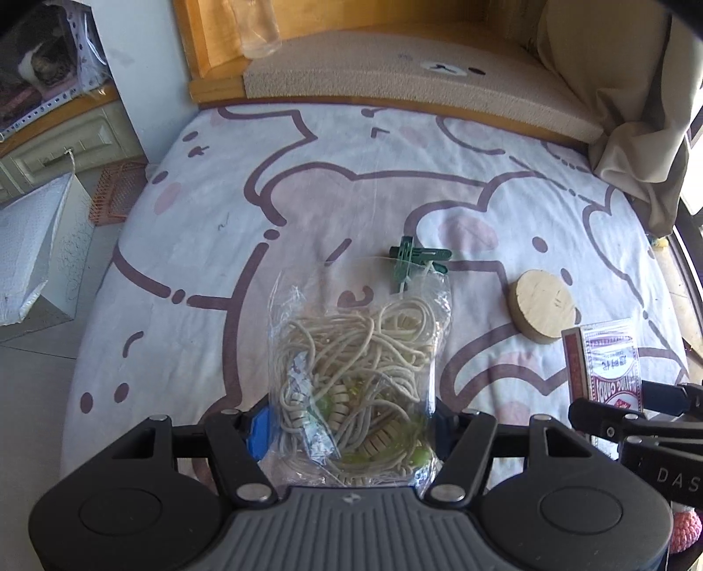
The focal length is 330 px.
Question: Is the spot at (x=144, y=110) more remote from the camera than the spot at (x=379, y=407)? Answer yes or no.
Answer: yes

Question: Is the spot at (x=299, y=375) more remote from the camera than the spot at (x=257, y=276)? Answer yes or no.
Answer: no

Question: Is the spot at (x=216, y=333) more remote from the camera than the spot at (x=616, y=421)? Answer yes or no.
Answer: yes

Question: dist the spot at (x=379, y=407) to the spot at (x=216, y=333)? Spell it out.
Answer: seventeen centimetres

